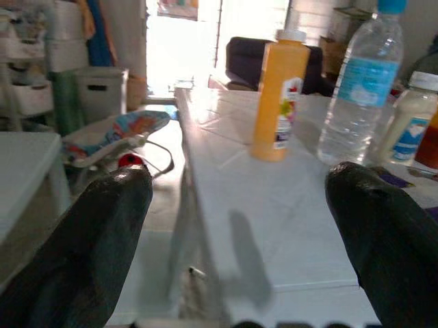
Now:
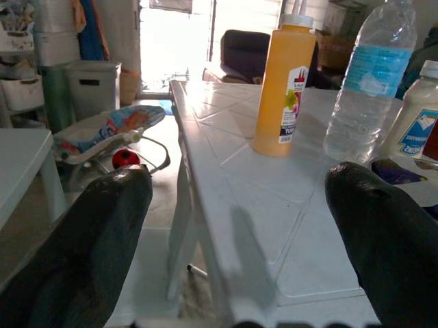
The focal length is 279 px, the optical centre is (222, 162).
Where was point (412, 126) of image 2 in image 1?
[402, 134]
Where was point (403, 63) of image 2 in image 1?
[390, 75]
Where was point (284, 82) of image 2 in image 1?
[278, 92]
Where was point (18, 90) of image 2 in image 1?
[29, 95]
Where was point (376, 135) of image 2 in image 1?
[366, 142]
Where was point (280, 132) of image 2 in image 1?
[275, 138]
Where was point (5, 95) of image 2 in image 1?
[16, 100]
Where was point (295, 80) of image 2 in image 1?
[289, 90]
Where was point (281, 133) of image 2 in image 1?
[276, 139]
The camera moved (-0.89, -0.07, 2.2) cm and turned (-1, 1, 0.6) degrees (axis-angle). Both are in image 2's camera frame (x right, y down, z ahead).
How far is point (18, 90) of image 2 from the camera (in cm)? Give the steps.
In image 1: (29, 95)
Lens distortion: small
With the camera's turn undone = (29, 95) rotated by (1, -1, -0.6) degrees = (20, 91)
Disparity in x = 20 - 18 = 2 px, too small to triangulate
Depth ≈ 128.9 cm
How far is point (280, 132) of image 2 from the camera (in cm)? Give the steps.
In image 1: (275, 138)
Lens distortion: small
With the camera's turn undone = (275, 138) rotated by (1, -1, -0.6) degrees = (270, 133)
Disparity in x = 270 - 280 = -10 px
Pixels from centre = 270 - 222 = 48 px
Depth = (focal length * move right - pixels from centre * move ahead) / disparity = (279 * (-0.89) - 48 * 2.2) / (-10) = (-248.31 - 105.6) / (-10) = -353.91 / (-10) = 35.4 cm
